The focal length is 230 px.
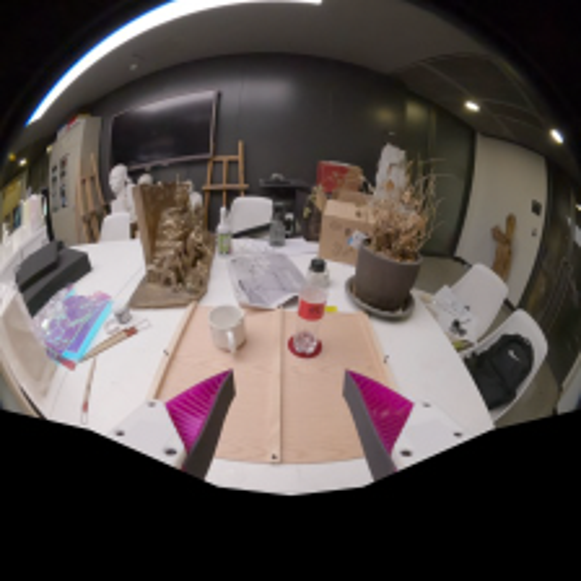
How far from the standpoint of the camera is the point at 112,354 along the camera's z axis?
45.8 cm

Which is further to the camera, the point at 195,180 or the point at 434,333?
the point at 195,180

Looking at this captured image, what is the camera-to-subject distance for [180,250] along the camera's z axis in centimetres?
66.3

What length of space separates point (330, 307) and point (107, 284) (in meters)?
0.93

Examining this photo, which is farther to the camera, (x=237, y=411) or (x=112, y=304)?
(x=112, y=304)

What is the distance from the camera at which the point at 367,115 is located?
196.0 centimetres

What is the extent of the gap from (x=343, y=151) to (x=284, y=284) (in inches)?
86.37

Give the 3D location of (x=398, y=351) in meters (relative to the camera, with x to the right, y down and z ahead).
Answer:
(0.302, 0.177, 0.579)

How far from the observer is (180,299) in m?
0.65

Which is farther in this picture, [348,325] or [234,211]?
[234,211]

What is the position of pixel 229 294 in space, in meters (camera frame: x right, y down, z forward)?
(-0.212, 0.017, 0.752)

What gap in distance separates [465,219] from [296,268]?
377.5cm

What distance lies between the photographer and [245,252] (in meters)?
1.01

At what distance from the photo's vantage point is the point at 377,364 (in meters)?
0.53

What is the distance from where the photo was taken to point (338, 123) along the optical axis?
79.38 inches

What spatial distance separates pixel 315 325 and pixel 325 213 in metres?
0.60

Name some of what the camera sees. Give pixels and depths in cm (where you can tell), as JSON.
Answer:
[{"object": "potted dry plant", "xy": [390, 260], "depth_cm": 60.8}, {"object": "black case", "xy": [47, 273]}, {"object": "tan mat", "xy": [273, 390], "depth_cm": 44.2}, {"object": "clear water bottle", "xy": [315, 286]}, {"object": "small white cup", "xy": [226, 328]}, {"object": "white table", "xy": [442, 364], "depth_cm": 52.8}]

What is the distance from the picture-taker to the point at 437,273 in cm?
279.4
